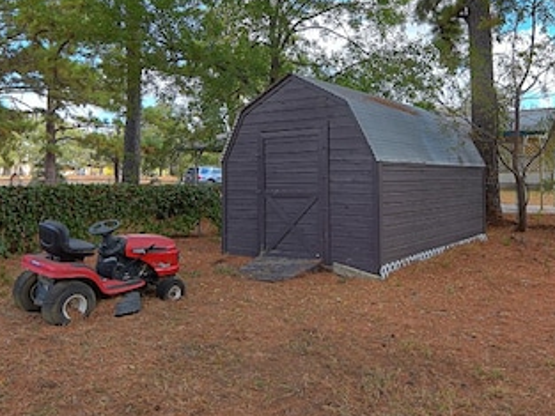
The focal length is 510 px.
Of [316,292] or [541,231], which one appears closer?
[316,292]

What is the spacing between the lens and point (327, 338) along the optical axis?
4.58 meters

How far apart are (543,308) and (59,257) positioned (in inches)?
198

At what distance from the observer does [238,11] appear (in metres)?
12.3

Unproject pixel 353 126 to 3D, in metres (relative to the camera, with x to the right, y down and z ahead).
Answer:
(1.15, -1.23, 7.41)

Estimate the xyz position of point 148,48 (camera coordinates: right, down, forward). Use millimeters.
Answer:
(-3062, -3839, 12056)

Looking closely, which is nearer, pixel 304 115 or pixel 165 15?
pixel 304 115

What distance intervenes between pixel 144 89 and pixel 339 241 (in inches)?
345

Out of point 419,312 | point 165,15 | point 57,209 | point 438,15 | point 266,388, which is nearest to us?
point 266,388

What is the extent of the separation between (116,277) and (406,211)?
445 centimetres

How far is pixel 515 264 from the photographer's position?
811 centimetres

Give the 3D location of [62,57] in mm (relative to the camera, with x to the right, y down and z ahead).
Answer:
(-6995, -4999, 16803)

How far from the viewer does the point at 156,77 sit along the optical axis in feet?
44.0

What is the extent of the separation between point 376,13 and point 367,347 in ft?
33.9

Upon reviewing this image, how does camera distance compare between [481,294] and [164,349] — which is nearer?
[164,349]

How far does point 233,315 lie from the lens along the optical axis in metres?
5.40

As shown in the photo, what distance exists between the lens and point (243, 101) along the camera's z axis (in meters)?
13.1

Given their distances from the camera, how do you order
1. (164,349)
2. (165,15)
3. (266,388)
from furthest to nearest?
1. (165,15)
2. (164,349)
3. (266,388)

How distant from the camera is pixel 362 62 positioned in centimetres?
1272

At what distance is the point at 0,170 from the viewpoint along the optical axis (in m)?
60.1

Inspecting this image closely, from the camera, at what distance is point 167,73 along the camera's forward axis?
486 inches

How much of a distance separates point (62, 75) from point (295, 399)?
16.5 m

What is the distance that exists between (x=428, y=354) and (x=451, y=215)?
6.06 m
